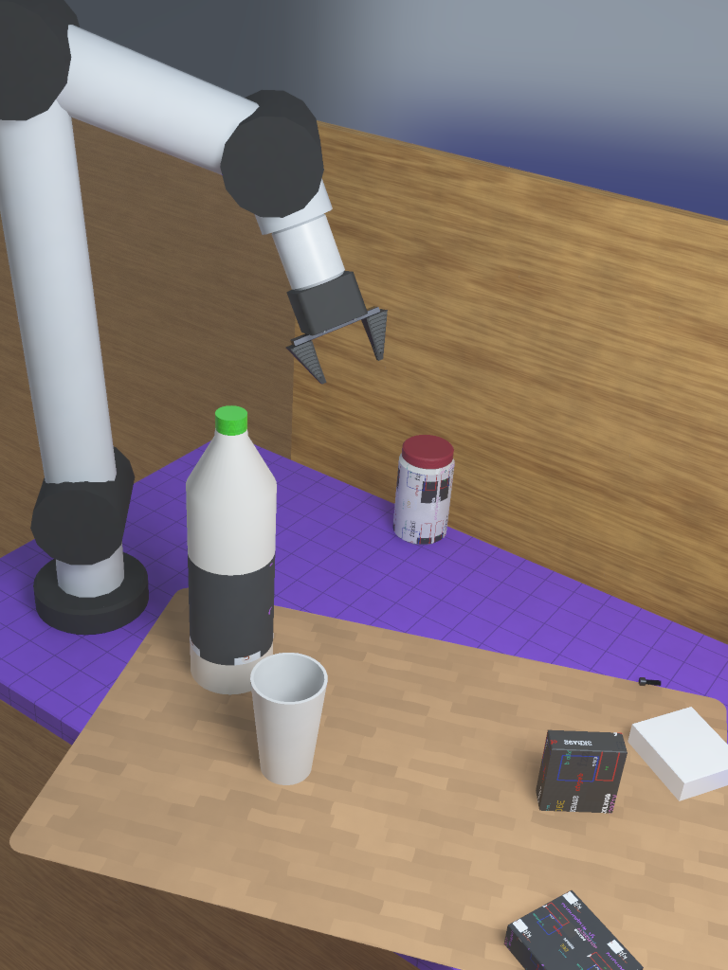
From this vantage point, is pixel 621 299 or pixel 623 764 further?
pixel 621 299

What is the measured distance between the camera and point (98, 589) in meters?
1.26

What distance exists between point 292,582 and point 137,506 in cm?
25.7

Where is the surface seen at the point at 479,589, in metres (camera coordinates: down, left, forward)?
(0.127, -0.139, 1.372)

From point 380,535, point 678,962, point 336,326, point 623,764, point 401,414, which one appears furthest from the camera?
point 401,414

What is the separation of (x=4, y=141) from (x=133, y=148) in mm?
5028

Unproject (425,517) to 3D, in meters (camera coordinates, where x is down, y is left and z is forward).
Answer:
(0.041, -0.076, 1.416)

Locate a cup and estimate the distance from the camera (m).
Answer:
(287,720), 1.030 m

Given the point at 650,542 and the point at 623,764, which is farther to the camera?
the point at 650,542

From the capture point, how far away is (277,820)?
41.28 inches

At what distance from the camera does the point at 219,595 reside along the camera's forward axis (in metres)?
1.12

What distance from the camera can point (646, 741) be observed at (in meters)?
1.13

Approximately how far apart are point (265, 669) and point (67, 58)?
56.9 centimetres

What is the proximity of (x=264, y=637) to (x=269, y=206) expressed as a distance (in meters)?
0.43

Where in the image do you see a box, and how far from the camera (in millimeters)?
[682,752], 1119 millimeters

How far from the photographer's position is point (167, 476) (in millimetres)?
1551

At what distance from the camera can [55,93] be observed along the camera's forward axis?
0.96 meters

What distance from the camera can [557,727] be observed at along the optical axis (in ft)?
3.86

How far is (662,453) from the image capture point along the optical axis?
145.9cm
